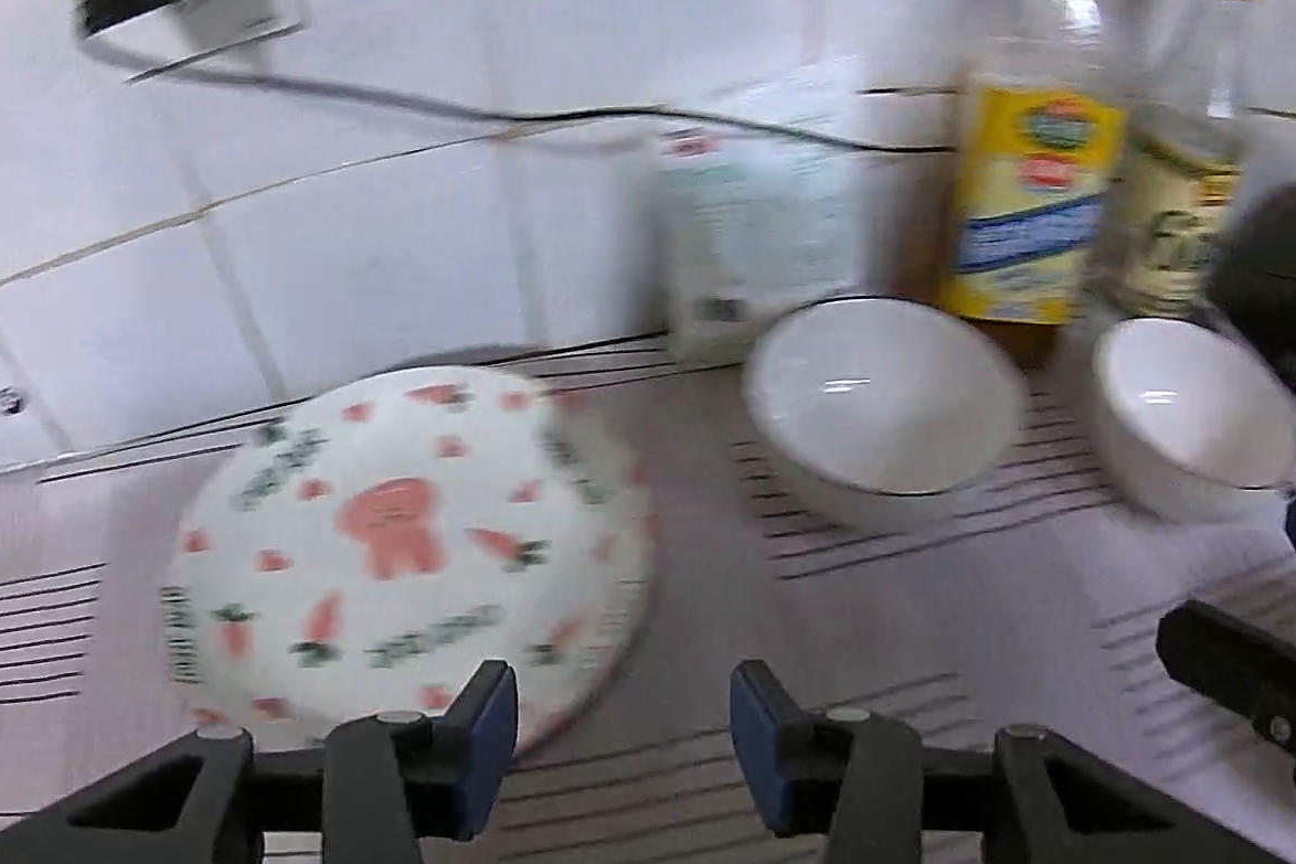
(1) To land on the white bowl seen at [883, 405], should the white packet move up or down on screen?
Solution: Down.
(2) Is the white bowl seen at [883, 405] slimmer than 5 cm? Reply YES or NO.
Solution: NO.
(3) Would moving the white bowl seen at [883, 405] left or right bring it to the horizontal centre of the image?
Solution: Left.
